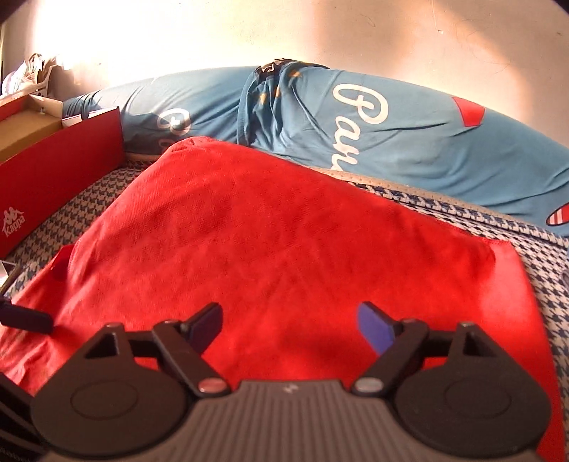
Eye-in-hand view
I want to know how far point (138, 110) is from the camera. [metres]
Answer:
0.414 meters
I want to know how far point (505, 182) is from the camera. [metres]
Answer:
0.308 meters
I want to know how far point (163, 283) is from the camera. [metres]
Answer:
0.190 meters
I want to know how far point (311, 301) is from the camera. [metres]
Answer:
0.193 meters
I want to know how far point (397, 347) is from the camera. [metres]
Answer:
0.078 meters
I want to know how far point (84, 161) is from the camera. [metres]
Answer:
0.336 meters
